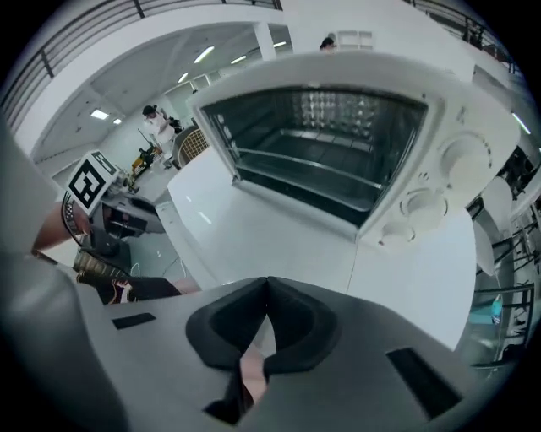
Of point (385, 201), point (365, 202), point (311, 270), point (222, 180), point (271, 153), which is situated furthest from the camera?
point (222, 180)

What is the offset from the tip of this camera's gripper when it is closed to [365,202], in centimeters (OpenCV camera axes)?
(15.4, -7.1, 6.0)

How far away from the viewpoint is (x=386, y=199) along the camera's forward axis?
0.116m

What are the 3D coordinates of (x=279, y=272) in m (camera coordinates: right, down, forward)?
(0.022, 0.120, 0.243)

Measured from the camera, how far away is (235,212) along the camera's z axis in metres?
0.347

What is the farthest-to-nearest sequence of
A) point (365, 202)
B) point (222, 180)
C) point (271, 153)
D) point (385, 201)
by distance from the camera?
point (222, 180), point (271, 153), point (365, 202), point (385, 201)

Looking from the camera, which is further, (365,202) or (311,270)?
(311,270)

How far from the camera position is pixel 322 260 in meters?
0.233

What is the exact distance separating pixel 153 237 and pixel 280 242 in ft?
7.004

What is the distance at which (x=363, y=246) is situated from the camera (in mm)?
219

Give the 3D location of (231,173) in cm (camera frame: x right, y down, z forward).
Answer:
(-10.2, -11.1, 33.3)

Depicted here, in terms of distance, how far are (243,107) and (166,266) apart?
5.661ft

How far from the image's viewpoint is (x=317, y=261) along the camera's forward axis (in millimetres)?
235

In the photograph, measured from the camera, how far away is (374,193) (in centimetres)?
16.3

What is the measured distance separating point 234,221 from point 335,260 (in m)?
0.255

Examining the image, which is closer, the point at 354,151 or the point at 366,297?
the point at 366,297

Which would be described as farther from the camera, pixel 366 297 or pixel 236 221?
pixel 236 221

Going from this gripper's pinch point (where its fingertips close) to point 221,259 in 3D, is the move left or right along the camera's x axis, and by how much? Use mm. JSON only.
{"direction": "left", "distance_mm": 107}

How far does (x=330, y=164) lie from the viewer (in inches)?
9.99

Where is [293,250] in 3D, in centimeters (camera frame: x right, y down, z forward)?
(5.2, 7.6, 25.8)

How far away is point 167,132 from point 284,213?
2964 mm

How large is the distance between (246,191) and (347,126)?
1.073 feet

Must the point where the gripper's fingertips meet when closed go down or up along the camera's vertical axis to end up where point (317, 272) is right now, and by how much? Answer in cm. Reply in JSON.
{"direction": "down", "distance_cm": 6.0}

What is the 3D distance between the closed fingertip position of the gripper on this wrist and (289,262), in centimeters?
15.7

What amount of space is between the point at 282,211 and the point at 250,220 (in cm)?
8.4

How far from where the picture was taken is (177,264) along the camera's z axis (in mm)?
1173

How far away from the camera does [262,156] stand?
31.0cm
